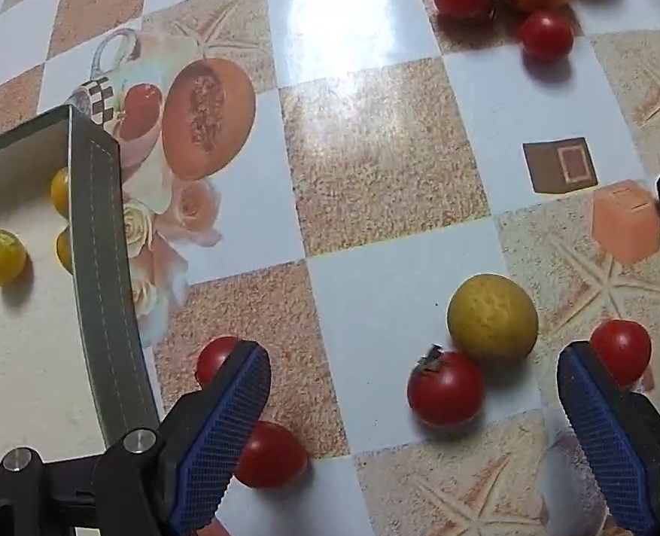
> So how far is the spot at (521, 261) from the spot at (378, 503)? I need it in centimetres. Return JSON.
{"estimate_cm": 9}
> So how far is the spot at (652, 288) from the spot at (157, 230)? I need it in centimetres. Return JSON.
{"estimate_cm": 18}
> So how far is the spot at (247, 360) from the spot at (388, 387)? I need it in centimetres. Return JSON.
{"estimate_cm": 6}
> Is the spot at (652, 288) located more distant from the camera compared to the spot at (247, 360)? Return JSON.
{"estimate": true}
